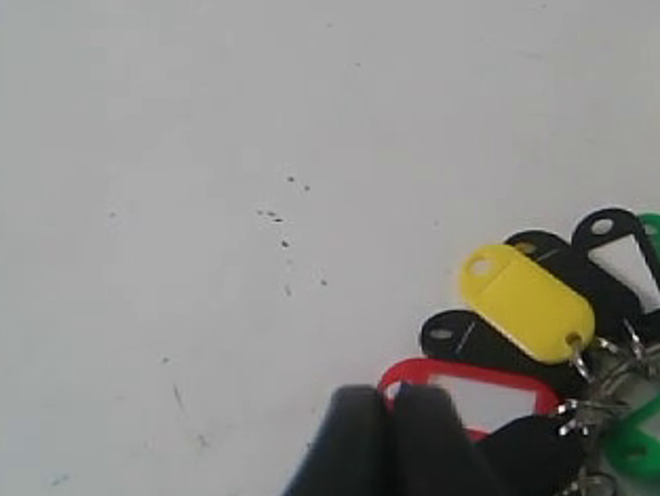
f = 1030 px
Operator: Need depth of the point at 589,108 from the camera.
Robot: approximately 347 mm
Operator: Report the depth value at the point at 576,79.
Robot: approximately 359 mm
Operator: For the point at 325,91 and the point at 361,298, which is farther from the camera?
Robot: the point at 325,91
